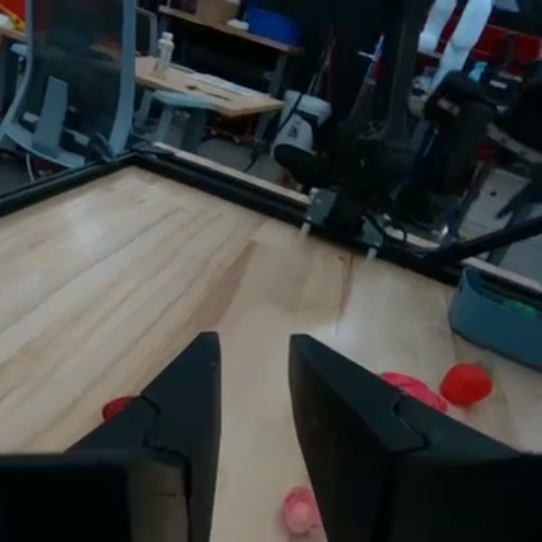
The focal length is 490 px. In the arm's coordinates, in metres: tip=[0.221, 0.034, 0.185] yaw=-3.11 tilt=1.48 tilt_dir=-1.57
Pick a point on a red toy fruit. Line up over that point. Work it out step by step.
Red toy fruit: pixel (467, 383)
Going straight down, the gripper lands: below the image
Offset right in the image ≈ 0.291 m
Offset up in the image ≈ 0.283 m
Image right, in the arm's axes = (cos(yaw), sin(yaw)) = (cos(-3.11), sin(-3.11)) = (-1.000, -0.032)
Image up, in the arm's axes = (-sin(yaw), cos(yaw)) = (0.032, -1.000)
Move = offset right × image right + offset up × image up = 0.291 × (-1.000, -0.032) + 0.283 × (0.032, -1.000) = (-0.282, -0.292) m
Goal = tip + move = (0.221, 0.034) + (-0.282, -0.292) = (-0.061, -0.258) m
Distance to move = √((-0.282)² + (-0.292)²) = 0.406 m
Lined up before the move (within 0.02 m)? 0.406 ≥ 0.02, so no
